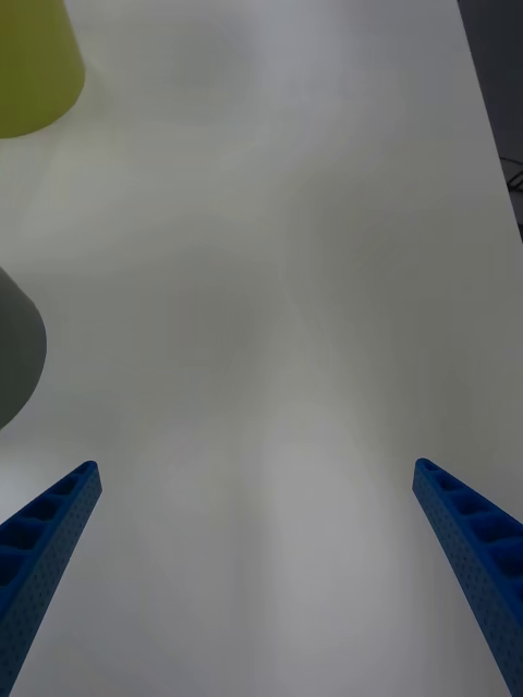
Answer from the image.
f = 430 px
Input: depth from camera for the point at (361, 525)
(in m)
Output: around 0.32 m
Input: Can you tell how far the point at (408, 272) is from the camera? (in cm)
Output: around 38 cm
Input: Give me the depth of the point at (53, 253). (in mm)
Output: around 402 mm
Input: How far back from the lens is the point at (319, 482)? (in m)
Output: around 0.33 m
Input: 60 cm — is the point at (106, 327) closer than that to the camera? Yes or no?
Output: yes
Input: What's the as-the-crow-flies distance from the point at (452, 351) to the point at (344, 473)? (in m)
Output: around 0.14 m
